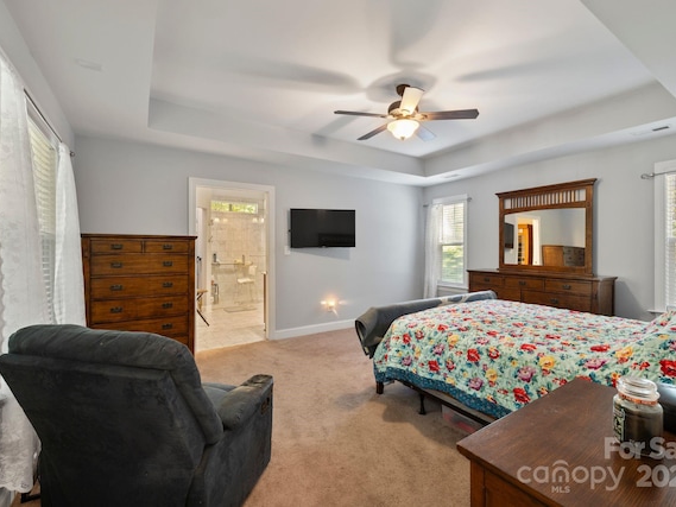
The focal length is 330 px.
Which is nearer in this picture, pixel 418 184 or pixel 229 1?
pixel 229 1

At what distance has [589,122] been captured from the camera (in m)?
3.30

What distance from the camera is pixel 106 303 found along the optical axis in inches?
121

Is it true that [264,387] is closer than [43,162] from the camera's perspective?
Yes

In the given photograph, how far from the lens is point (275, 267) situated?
4.60 metres

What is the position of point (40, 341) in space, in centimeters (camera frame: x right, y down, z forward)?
(-102, 30, 117)

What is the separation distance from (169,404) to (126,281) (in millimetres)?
2497

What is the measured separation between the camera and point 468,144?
4.48 m

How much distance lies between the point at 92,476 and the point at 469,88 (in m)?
3.61

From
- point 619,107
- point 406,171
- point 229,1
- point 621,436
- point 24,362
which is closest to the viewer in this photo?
point 621,436

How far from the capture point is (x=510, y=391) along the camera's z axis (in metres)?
1.80

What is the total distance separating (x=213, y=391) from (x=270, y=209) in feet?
9.96

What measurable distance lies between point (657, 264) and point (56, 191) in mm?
5602

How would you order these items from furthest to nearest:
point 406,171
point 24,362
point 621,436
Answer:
point 406,171, point 24,362, point 621,436

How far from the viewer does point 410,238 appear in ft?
19.6

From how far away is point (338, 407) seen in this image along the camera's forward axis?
103 inches

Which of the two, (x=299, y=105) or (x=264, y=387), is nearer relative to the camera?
(x=264, y=387)

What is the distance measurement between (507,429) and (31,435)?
2025mm

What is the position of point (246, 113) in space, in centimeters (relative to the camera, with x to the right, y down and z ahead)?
(-98, -151, 358)

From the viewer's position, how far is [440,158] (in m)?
4.97

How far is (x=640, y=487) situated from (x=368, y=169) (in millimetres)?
4423

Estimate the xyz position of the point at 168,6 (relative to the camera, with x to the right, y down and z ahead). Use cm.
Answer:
(-102, -148, 201)

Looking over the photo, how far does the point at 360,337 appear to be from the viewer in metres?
2.79
